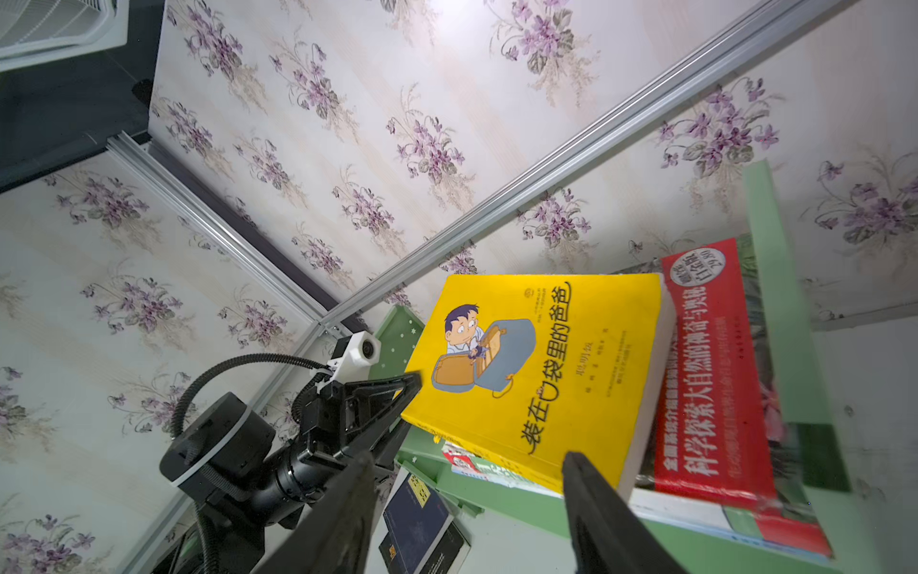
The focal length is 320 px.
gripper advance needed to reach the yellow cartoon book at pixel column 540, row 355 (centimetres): 13.1
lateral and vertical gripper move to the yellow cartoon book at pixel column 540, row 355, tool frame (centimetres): 5.7 right, then 6.3 down
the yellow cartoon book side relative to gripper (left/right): right
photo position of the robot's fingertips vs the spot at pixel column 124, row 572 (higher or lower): higher
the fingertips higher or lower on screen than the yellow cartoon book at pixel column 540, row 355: lower
